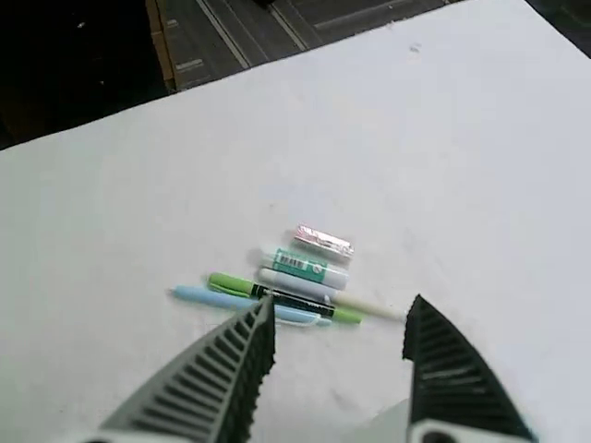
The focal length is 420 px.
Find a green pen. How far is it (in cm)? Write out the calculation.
Pixel: (220, 281)
Edges: (208, 278), (361, 321)
Apparent size = √((361 − 208)² + (321 − 278)²) = 159 px
True size ≈ 14.4 cm
Distance from the camera = focal length × true size ÷ apparent size = 420 × 14.4 ÷ 159 = 38.0 cm
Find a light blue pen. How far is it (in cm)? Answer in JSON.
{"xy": [204, 295], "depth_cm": 37.4}
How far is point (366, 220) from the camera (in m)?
0.436
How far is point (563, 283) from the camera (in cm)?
42.2
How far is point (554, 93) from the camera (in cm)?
55.9
